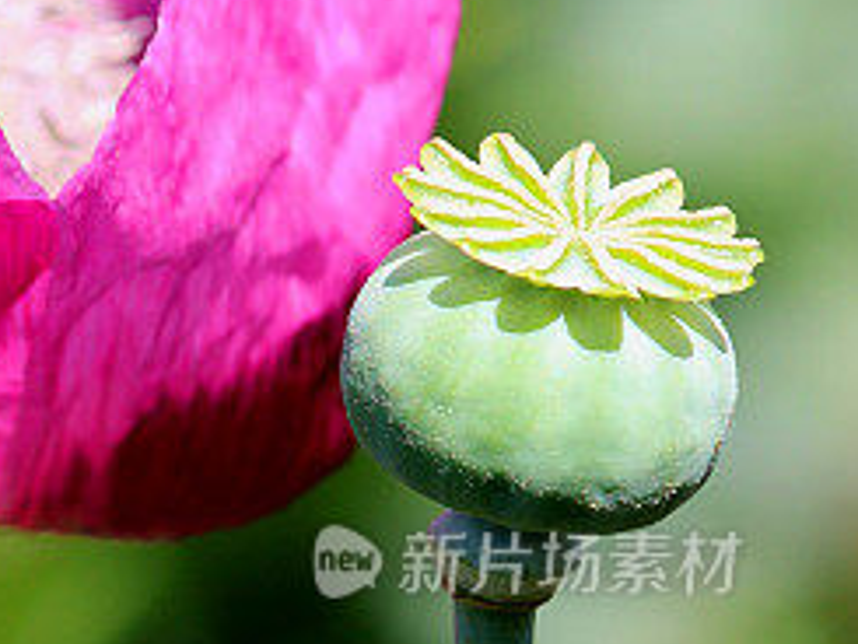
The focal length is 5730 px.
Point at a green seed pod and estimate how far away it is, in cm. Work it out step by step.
Location: (548, 341)
Edge pixels: (341, 358), (723, 327)
Apparent size = √((723 - 341)² + (358 - 327)²) = 383 px
True size ≈ 2.5 cm
Distance from the camera = focal length × true size / apparent size = 5730 × 2.5 / 383 = 37.4 cm
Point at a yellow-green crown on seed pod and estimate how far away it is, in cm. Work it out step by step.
Location: (576, 222)
Edge pixels: (400, 176), (754, 267)
Apparent size = √((754 - 400)² + (267 - 176)²) = 366 px
True size ≈ 2.4 cm
Distance from the camera = focal length × true size / apparent size = 5730 × 2.4 / 366 = 37.6 cm
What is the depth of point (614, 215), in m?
0.379
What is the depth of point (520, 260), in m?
0.376
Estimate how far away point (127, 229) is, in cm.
42.2
